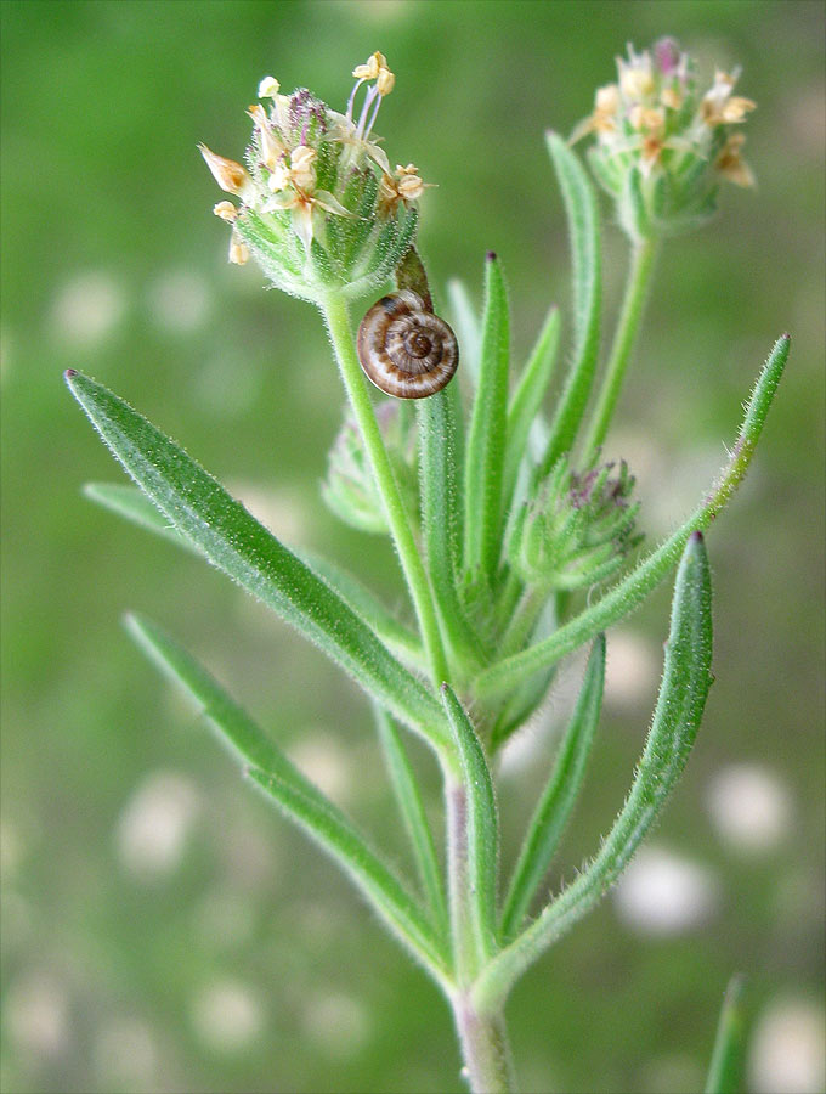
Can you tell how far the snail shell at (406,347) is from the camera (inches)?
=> 3.4 in, roughly.
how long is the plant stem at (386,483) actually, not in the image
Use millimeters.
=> I'd guess 22 mm.
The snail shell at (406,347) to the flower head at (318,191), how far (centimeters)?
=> Around 0.9 cm, point to point.
